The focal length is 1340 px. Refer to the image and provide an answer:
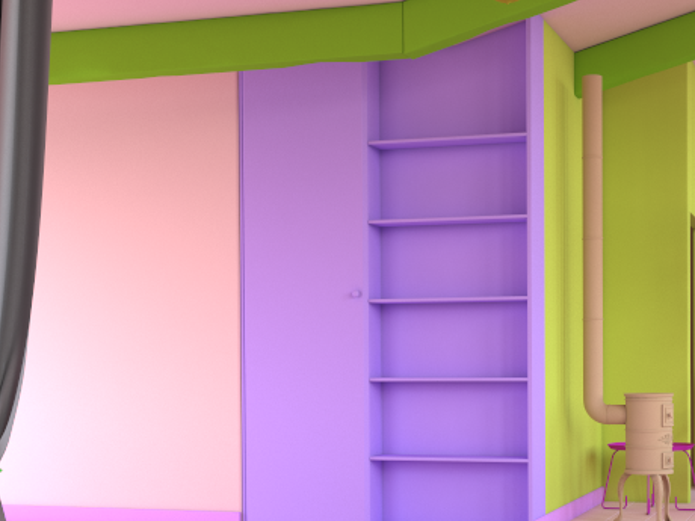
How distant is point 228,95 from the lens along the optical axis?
27.7ft

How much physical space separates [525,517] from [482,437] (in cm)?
54

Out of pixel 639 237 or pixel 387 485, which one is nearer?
pixel 387 485

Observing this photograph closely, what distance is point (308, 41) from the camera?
24.3 feet

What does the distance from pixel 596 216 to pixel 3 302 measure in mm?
5348

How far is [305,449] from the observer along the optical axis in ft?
26.5

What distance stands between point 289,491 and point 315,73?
253cm

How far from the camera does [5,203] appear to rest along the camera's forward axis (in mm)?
3511

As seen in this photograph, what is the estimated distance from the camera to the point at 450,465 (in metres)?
8.01

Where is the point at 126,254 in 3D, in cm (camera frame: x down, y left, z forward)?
(-3, 139, 864)

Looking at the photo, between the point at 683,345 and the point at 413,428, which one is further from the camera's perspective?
the point at 683,345

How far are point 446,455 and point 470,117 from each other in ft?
6.69

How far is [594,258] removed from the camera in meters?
8.30

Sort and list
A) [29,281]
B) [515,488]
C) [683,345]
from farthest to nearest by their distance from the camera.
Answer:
[683,345], [515,488], [29,281]

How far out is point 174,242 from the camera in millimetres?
8518

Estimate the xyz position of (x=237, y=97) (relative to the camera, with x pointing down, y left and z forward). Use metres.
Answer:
(-0.99, 0.66, 8.43)

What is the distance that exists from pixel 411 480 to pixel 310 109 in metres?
2.33

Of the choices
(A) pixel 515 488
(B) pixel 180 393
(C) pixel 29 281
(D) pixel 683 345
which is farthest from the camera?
(D) pixel 683 345

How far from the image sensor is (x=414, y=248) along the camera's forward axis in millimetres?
8192

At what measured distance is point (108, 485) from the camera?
8584mm

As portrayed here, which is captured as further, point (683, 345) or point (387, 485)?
point (683, 345)

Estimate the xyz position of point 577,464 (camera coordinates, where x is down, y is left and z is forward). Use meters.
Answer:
(1.36, -1.54, 8.79)

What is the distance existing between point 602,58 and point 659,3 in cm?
63
